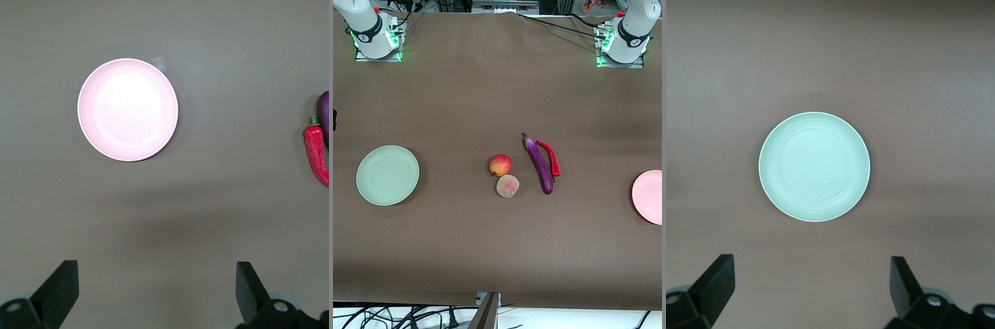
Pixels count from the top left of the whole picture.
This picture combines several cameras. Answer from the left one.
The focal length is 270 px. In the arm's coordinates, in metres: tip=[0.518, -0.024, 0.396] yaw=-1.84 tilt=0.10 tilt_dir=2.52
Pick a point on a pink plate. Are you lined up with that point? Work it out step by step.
Pink plate: at (128, 110)
Going straight down, the gripper lands at: (176, 161)
Gap right in the image ≈ -0.094 m
Gap up in the image ≈ 0.107 m
Image right, in the arm's axes = (cos(yaw), sin(yaw)) = (cos(-1.84), sin(-1.84)) = (-0.266, -0.964)
Image up, in the arm's axes = (-sin(yaw), cos(yaw)) = (0.964, -0.266)
Move = gap right × image right + gap up × image up = -0.094 × (-0.266, -0.964) + 0.107 × (0.964, -0.266) = (0.128, 0.062) m
New position = tip + move = (0.518, -0.024) + (0.128, 0.062) = (0.646, 0.038) m
Length of the move = √(0.128² + 0.062²) = 0.142 m
Lined up (within 0.02 m)? 0.142 ≥ 0.02, so no
